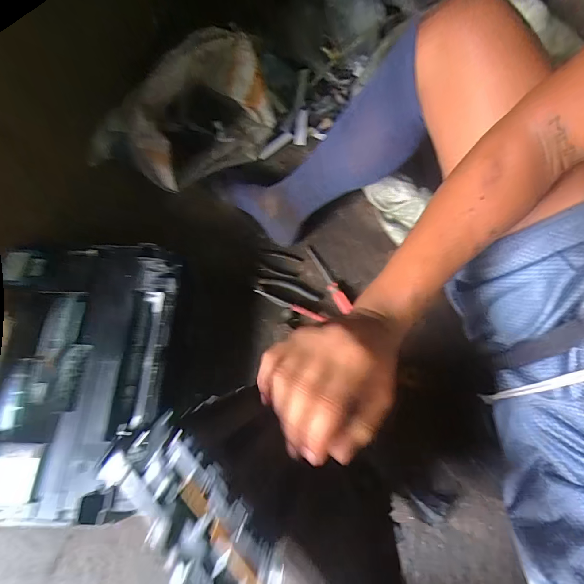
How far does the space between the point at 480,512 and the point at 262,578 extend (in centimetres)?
52.4

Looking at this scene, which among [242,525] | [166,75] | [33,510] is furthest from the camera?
[166,75]

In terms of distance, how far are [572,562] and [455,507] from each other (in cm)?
28.3

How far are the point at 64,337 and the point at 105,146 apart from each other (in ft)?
1.572

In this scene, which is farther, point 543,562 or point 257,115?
point 257,115

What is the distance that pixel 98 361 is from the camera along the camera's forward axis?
0.577 metres

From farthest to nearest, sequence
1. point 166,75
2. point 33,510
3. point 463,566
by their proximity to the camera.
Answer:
point 166,75 → point 463,566 → point 33,510

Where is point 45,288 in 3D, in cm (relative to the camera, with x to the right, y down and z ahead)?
(-44.3, -0.6, 63.4)

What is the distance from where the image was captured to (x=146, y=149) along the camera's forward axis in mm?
725

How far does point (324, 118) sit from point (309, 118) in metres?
0.038

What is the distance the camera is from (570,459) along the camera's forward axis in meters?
0.350

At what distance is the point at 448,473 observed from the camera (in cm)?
59.1

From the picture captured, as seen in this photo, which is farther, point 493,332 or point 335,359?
point 493,332

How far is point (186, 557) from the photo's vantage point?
209 millimetres

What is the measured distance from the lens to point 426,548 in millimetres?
560

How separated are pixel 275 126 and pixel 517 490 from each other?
0.830 metres

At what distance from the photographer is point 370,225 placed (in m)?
0.781

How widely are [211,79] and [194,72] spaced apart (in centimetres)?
4.1

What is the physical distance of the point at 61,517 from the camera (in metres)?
0.495

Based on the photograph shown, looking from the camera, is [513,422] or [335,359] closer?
[335,359]

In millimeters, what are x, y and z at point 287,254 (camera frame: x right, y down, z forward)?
(-10, -83, 769)

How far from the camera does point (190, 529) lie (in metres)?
0.214

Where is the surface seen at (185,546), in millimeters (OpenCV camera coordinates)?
(-64, 152, 211)
